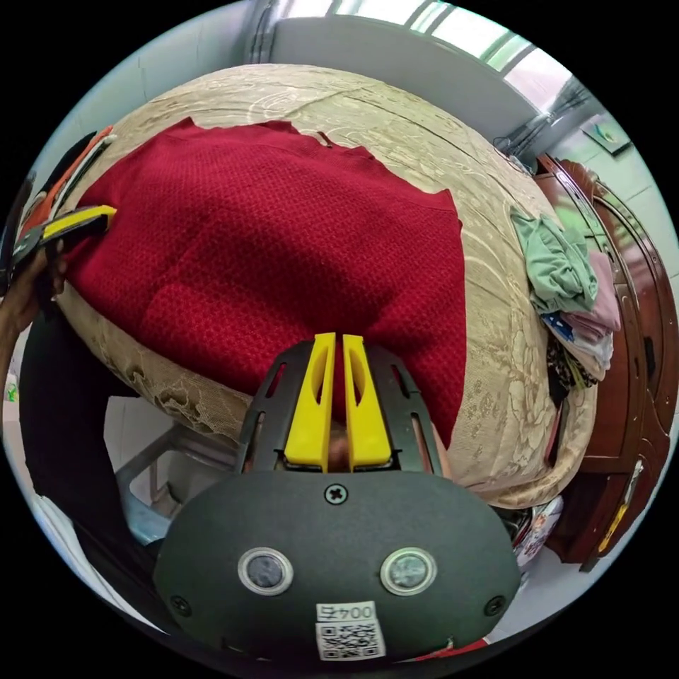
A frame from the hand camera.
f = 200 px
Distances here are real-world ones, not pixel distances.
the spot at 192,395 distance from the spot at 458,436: 283 millimeters
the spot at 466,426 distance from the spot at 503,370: 119 millimeters
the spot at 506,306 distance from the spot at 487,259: 91 millimeters
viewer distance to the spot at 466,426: 197 millimeters
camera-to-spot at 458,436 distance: 192 millimeters
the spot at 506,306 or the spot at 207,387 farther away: The spot at 506,306
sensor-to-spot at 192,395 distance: 146 millimeters
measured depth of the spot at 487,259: 277 millimeters
